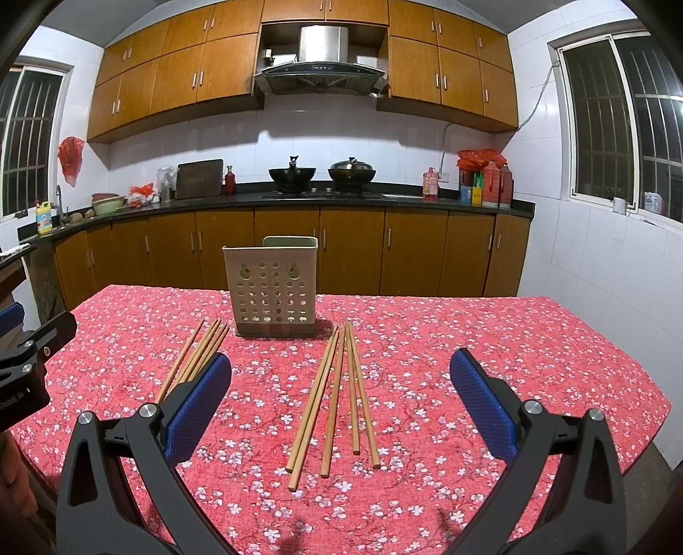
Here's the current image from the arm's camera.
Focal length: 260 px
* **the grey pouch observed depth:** No grey pouch visible.
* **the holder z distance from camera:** 36.8 cm.
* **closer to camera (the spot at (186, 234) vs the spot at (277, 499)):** The spot at (277, 499).
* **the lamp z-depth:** No lamp in this image.
